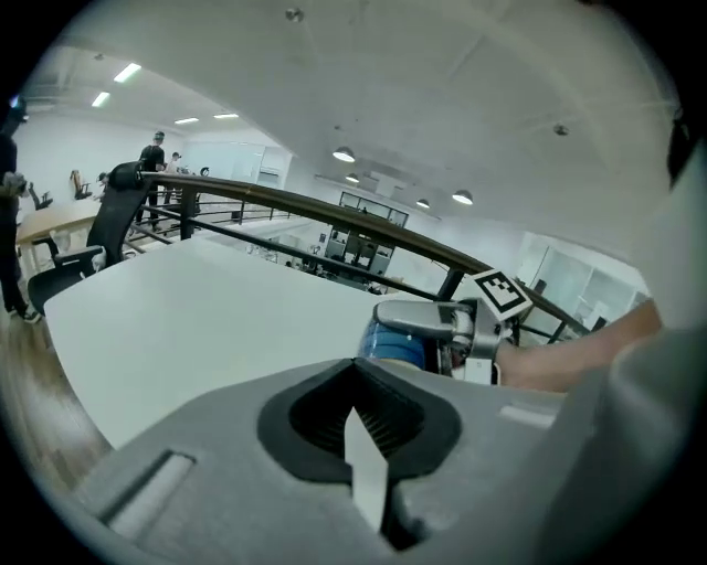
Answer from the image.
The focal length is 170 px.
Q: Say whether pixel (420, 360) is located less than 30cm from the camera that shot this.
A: Yes.
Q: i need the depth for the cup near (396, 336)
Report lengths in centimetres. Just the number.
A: 16.6
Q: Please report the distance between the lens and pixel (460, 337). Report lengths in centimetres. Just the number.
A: 15.5
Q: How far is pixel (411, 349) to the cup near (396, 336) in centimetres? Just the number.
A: 2.1
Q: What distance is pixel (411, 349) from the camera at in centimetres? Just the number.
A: 16.0
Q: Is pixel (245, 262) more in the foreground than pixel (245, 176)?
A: Yes.
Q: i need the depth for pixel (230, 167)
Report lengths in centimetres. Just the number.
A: 394.7
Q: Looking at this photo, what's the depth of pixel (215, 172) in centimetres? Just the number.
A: 390.0
